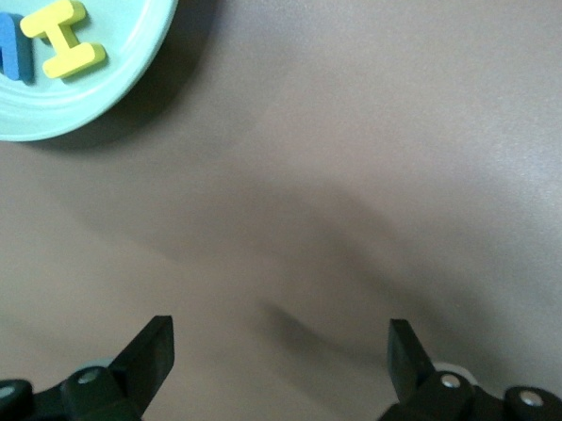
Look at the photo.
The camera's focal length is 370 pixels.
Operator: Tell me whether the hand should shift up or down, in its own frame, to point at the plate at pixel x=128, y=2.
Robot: You'd move up.
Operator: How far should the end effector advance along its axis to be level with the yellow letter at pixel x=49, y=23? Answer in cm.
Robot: I'd say 2.1 cm.
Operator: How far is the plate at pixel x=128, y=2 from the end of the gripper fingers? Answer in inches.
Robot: 6.8 in away.
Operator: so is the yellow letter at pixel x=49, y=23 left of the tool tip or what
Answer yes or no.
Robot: yes
